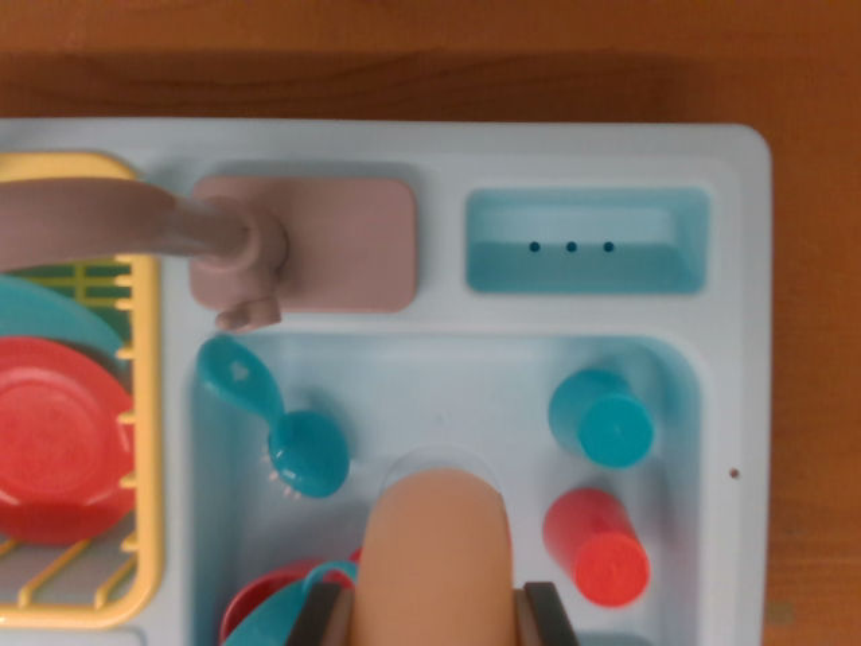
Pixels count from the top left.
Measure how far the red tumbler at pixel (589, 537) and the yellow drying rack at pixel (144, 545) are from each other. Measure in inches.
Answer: About 6.9 in.
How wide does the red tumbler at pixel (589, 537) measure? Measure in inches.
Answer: Somewhere near 1.3 in.
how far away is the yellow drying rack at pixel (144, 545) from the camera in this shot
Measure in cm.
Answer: Around 32.0 cm.
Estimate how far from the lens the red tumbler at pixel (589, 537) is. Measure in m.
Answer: The camera is 0.331 m from the red tumbler at pixel (589, 537).
